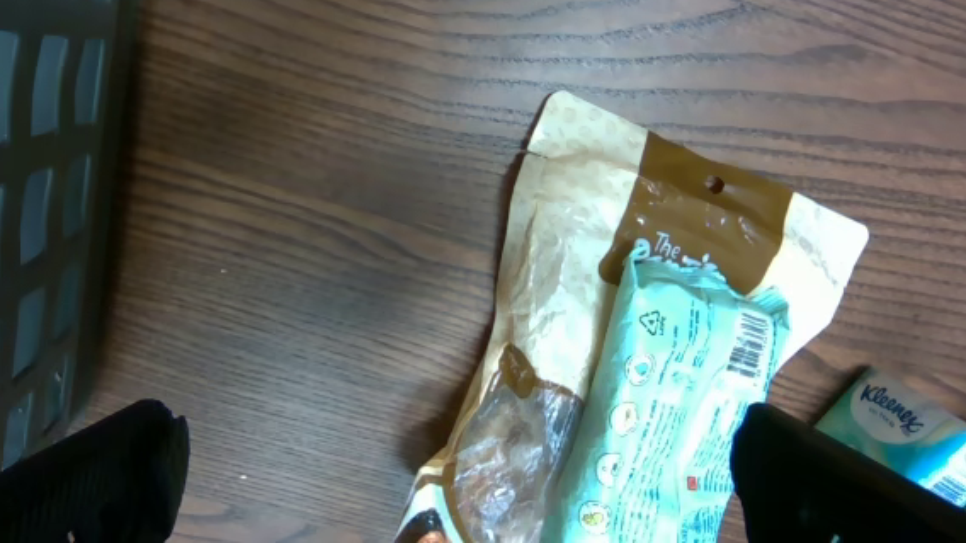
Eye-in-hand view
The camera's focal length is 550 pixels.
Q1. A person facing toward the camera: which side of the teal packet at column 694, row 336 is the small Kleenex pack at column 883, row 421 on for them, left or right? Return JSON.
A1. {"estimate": "left"}

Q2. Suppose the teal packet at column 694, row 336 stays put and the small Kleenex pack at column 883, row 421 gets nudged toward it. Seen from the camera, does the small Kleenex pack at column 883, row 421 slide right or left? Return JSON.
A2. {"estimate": "left"}

